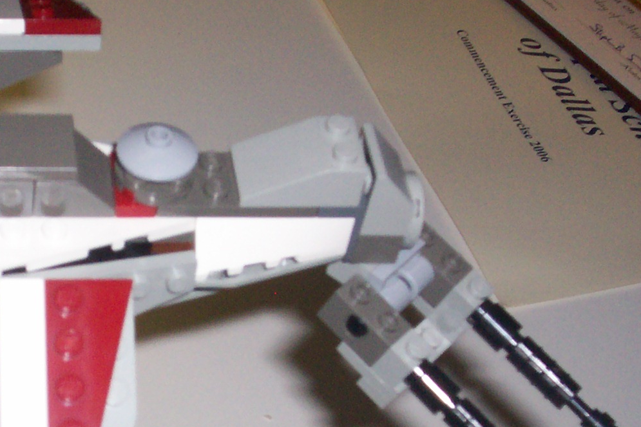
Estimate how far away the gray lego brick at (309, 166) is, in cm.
30.4
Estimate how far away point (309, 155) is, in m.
0.298
